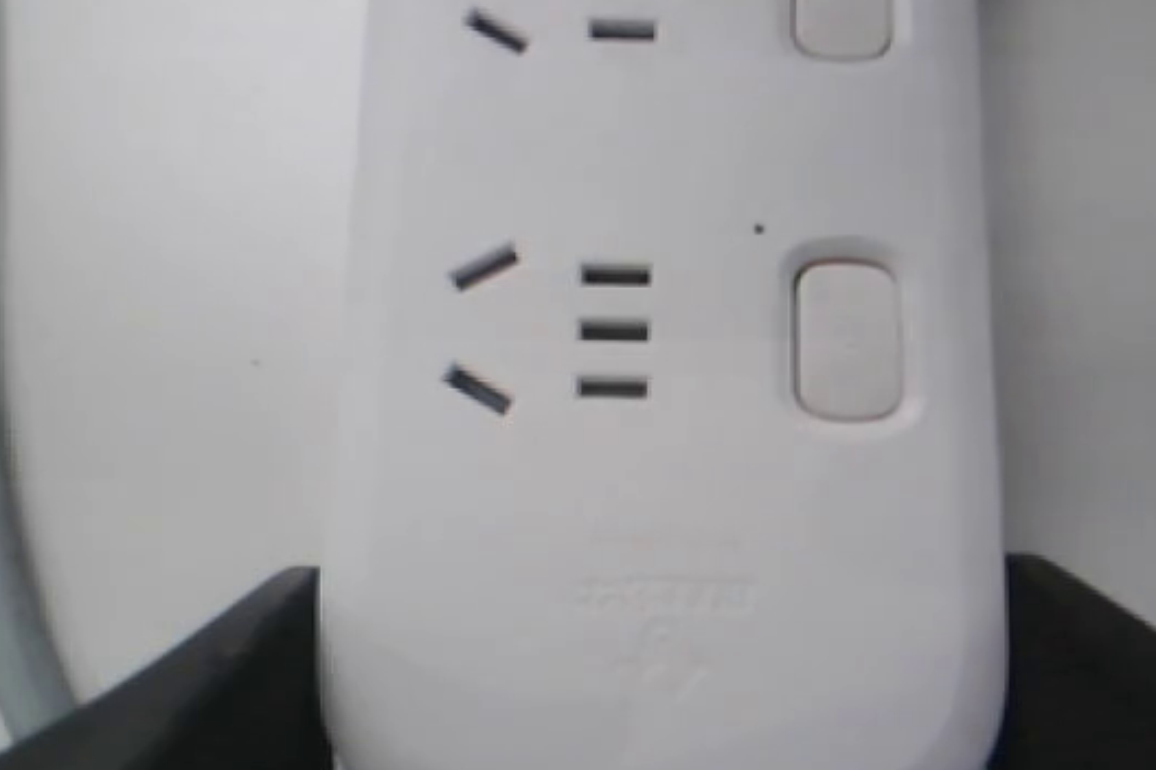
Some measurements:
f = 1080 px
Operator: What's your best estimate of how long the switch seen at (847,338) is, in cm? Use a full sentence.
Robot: Based on the photo, the length of the switch seen at (847,338) is estimated at 1.7 centimetres.
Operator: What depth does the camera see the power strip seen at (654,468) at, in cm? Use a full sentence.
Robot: The power strip seen at (654,468) sits 10.7 centimetres from the camera.
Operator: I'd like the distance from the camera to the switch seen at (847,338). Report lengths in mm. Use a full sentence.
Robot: In this image, the depth of the switch seen at (847,338) is roughly 112 millimetres.
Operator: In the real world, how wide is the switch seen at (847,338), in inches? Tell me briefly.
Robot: Edge to edge, the switch seen at (847,338) spans 0.4 inches.
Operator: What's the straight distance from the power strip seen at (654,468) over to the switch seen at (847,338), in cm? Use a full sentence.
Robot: The estimated distance from the switch seen at (847,338) to the power strip seen at (654,468) is 2.4 centimetres.
